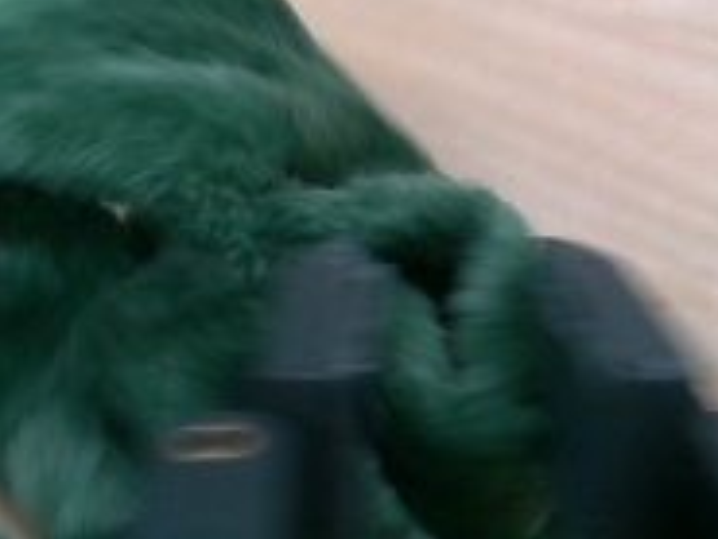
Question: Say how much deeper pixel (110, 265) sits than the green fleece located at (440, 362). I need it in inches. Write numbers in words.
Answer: One inch.

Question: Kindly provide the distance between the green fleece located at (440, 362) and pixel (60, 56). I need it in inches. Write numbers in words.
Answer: Three inches.

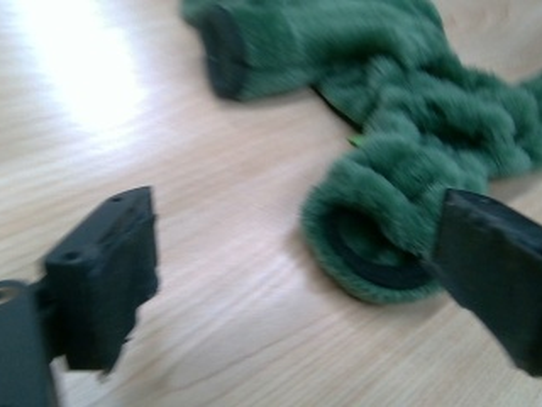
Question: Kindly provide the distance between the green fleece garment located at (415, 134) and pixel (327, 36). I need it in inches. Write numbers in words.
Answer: Three inches.

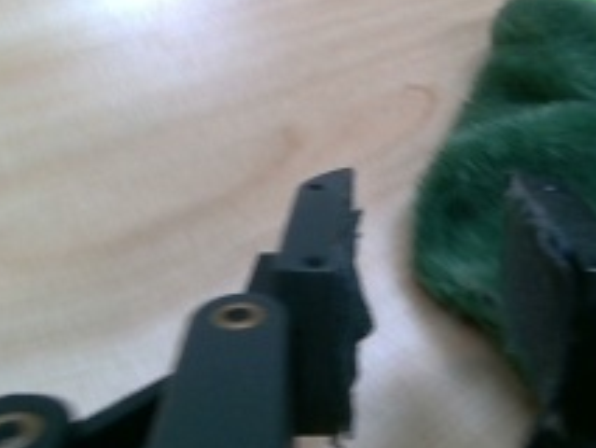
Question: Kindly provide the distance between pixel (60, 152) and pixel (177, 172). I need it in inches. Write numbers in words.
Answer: One inch.

